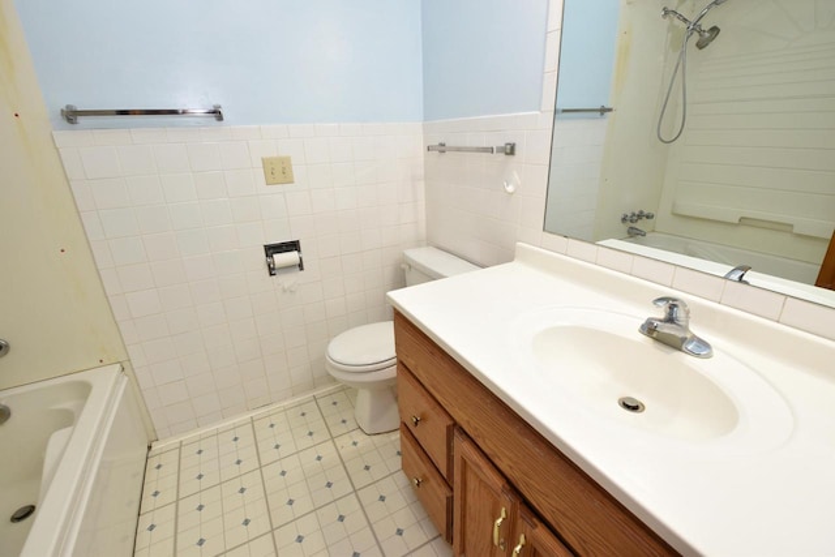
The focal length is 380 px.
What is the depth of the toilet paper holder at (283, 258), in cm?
167.5
